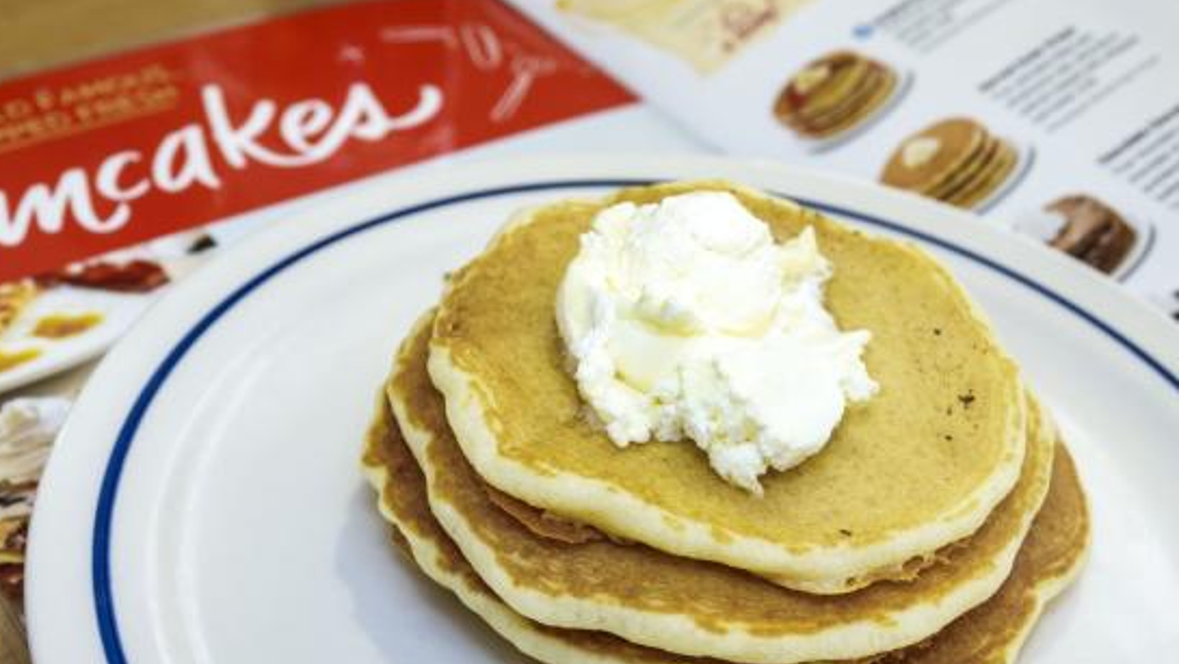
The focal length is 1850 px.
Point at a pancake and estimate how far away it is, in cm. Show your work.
Pixel: (693, 587)
Edge pixels: (433, 509), (991, 593)
Size in pixels = √((991 − 433)² + (593 − 509)²) = 564 px
Real size ≈ 11.2 cm
Distance from the camera = focal length × real size ÷ size in pixels = 1850 × 11.2 ÷ 564 = 36.7 cm
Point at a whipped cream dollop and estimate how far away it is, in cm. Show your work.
Pixel: (708, 334)
Edge pixels: (580, 247), (840, 420)
Size in pixels = √((840 − 580)² + (420 − 247)²) = 312 px
Real size ≈ 6.5 cm
Distance from the camera = focal length × real size ÷ size in pixels = 1850 × 6.5 ÷ 312 = 38.5 cm
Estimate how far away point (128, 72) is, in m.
0.57
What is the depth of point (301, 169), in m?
0.54
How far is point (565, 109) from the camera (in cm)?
56.9
